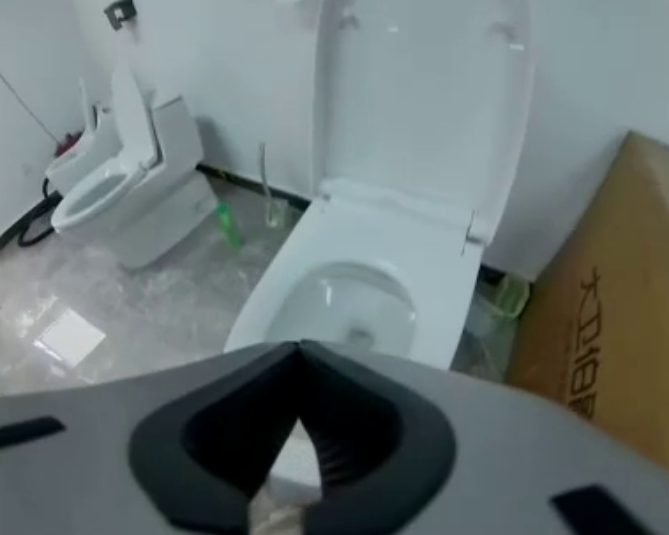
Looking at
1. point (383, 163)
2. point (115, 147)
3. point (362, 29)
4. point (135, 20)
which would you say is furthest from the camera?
point (115, 147)

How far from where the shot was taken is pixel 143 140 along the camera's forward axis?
0.826m

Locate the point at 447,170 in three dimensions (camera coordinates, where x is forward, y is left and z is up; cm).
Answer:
(46.2, -21.5, 17.3)

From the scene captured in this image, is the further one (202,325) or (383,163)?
(202,325)

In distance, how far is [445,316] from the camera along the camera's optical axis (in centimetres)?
42.6

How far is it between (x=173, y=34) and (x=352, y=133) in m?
1.011

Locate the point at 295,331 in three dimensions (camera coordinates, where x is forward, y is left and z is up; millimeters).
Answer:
(531, 75, -127)

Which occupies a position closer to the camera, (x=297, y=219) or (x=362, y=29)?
(x=362, y=29)

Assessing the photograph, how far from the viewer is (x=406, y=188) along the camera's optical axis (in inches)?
20.55

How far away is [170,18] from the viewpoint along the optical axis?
2.144ft

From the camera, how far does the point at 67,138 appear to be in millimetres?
1235

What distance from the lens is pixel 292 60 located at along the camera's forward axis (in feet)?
2.106

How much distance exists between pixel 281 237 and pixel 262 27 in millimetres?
806

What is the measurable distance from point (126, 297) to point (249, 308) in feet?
2.956

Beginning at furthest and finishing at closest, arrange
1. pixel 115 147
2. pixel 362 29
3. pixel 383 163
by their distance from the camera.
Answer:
pixel 115 147, pixel 383 163, pixel 362 29

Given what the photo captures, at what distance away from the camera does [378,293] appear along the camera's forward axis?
61.4 centimetres

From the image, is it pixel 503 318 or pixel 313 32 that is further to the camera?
pixel 503 318

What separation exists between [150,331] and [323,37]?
1091 millimetres

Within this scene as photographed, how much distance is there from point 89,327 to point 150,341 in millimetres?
364

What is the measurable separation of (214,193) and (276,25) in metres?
0.970

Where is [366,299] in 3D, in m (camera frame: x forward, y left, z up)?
(0.631, -0.074, -0.074)

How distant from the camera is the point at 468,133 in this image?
0.400 m

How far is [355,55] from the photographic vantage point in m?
0.383
